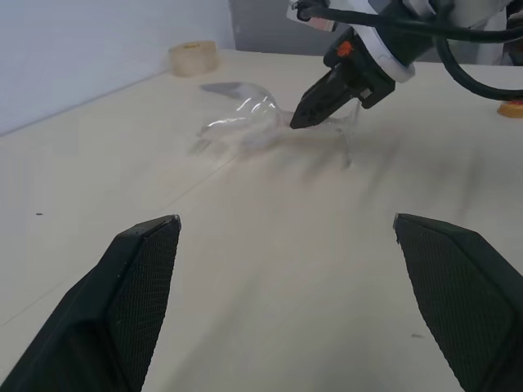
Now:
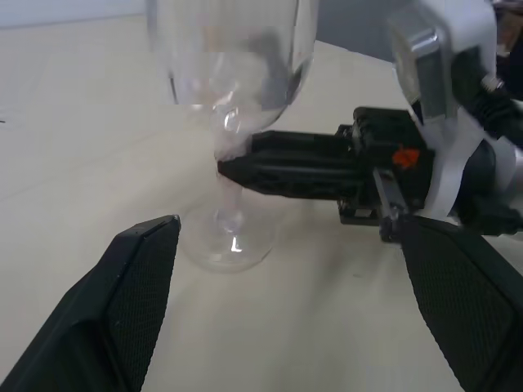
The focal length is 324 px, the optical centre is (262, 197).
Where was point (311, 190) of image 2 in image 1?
moved
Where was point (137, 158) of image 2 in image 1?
hidden
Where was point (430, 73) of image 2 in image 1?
moved
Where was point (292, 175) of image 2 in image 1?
moved
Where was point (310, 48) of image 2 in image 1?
moved
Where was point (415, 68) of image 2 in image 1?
moved
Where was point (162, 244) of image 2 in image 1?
on the gripper
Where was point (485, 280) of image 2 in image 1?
on the gripper
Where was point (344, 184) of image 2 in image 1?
moved
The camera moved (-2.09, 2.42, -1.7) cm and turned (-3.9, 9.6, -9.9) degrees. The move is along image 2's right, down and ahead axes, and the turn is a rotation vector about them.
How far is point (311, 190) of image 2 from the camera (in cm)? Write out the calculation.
In image 1: it moved, so can't triangulate
Depth by eye ≈ 15.6 cm
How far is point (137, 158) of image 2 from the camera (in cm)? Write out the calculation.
In image 1: hidden, so can't triangulate
Depth by eye ≈ 26.8 cm
